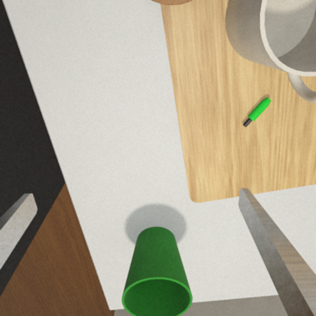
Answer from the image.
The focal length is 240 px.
Q: How far from the tips of my gripper is the cup at pixel (154,265)?
A: Around 0.221m to the cup at pixel (154,265).
Q: how much sideways and how much vertical for the gripper to target the mug at pixel (281,35)
A: 0.134m to the right and 0.059m up.
Q: Looking down from my wrist, is the plug at pixel (257,111) off to my left? Write 1 for yes and 0 for no.
A: 0
Q: Distance of the plug at pixel (257,111) from the lens?
A: Around 0.275m.
Q: How far past the fingertips, in the pointing direction, is the mug at pixel (281,35)?
A: Estimated 0.190m.
